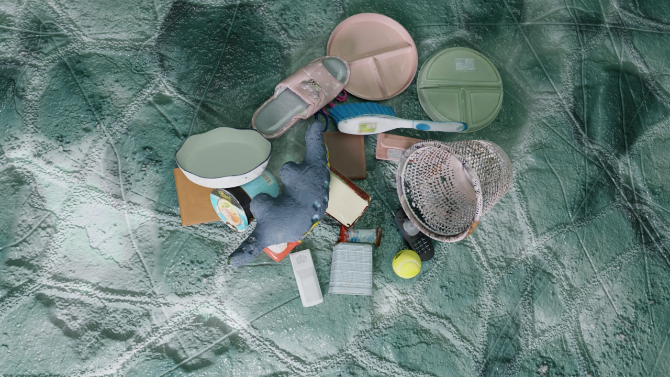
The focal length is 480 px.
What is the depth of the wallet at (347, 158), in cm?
114.0
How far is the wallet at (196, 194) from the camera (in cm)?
107.8
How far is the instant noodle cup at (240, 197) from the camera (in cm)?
105.1
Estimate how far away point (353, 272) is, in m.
1.03
